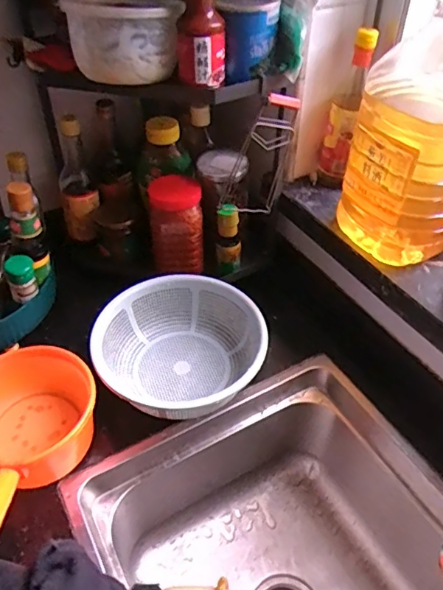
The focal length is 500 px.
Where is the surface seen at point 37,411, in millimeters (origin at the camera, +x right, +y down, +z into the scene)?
(-248, 157, 672)

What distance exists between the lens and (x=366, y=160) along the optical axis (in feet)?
2.10

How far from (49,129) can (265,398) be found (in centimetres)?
58.0

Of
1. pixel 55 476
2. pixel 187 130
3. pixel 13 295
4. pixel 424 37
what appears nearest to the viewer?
pixel 424 37

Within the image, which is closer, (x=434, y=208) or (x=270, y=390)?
(x=434, y=208)

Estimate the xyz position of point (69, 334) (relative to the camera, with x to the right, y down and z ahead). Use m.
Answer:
(-0.262, 0.068, 0.858)

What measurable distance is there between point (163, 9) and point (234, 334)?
0.47 meters

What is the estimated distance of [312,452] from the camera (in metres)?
0.81

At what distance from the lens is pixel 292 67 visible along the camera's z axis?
640 millimetres

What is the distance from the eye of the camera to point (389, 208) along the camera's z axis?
0.64m

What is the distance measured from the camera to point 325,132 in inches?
32.12

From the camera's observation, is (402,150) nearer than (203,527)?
Yes

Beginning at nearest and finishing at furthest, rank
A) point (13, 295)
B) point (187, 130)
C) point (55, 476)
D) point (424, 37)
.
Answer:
point (424, 37) < point (55, 476) < point (13, 295) < point (187, 130)

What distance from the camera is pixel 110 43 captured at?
0.58 m

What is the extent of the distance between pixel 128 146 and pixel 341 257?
0.41m

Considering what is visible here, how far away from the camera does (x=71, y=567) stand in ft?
1.04

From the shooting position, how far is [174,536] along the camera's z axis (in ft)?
2.59

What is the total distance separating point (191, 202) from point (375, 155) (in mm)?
298

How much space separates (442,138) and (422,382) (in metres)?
0.37

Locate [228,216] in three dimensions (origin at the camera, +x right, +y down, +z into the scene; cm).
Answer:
(1.1, -13.0, 81.5)

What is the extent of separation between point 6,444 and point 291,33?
63.8 cm

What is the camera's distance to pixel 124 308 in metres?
0.77
